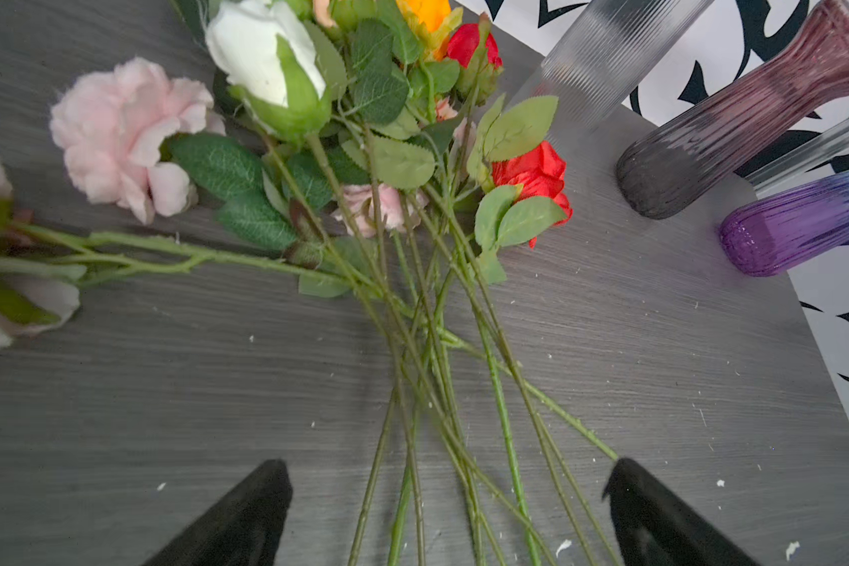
how long is the serrated leaf at column 517, row 130
Answer in meters.
0.068

Give the depth of the serrated leaf at column 517, row 130 relative to the camera. Answer in meters.
0.263

the red bloom at column 538, row 170 or the frilly pink bloom at column 125, row 107 nearer to camera
frilly pink bloom

